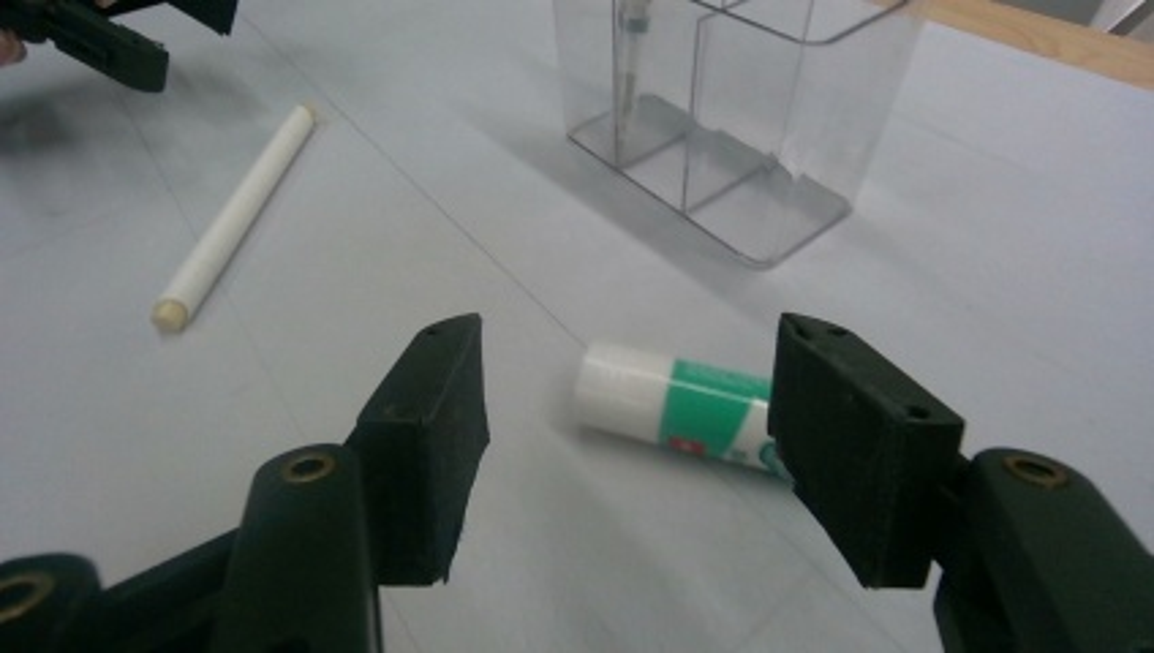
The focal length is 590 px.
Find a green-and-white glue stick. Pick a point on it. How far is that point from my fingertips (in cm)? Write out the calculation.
Where the fingertips would meet: pixel (622, 370), depth ≈ 11.2 cm
Green-and-white glue stick: pixel (654, 398), depth ≈ 16.3 cm
Ahead = object depth − fingertip depth = 16.3 − 11.2 = 5.1 cm
Right of the fingertips ≈ 1.3 cm
Down from the fingertips ≈ 1.1 cm
Total distance = √(ahead² + right² + down²) = √(5.1² + 1.3² + 1.1²) = 5.4 cm
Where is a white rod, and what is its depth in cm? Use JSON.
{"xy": [175, 308], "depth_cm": 21.6}
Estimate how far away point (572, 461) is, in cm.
17.7
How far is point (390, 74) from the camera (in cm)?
33.9
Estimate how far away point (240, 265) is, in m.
0.243
